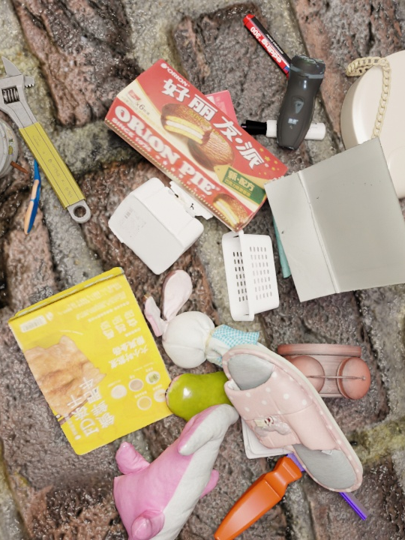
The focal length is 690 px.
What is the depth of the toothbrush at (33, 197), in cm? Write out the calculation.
Opposite edges: (38, 162), (26, 233)
Physical size across the line of sight ≈ 10.1 cm
Size in pixels = √((38 − 26)² + (233 − 162)²) = 72 px
Depth = focal length × physical size / size in pixels = 690 × 10.1 / 72 = 96.8 cm
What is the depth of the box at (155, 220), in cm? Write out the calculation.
Opposite edges: (129, 193), (187, 249)
Physical size across the line of sight ≈ 11.4 cm
Size in pixels = √((187 − 129)² + (249 − 193)²) = 81 px
Depth = focal length × physical size / size in pixels = 690 × 11.4 / 81 = 97.1 cm
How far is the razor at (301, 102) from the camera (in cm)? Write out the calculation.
Opposite edges: (309, 57), (288, 149)
Physical size across the line of sight ≈ 13.6 cm
Size in pixels = √((309 − 288)² + (149 − 57)²) = 94 px
Depth = focal length × physical size / size in pixels = 690 × 13.6 / 94 = 99.8 cm
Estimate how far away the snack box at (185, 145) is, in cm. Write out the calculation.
Opposite edges: (127, 84), (265, 201)
Physical size across the line of sight ≈ 24.6 cm
Size in pixels = √((265 − 127)² + (201 − 84)²) = 181 px
Depth = focal length × physical size / size in pixels = 690 × 24.6 / 181 = 93.8 cm
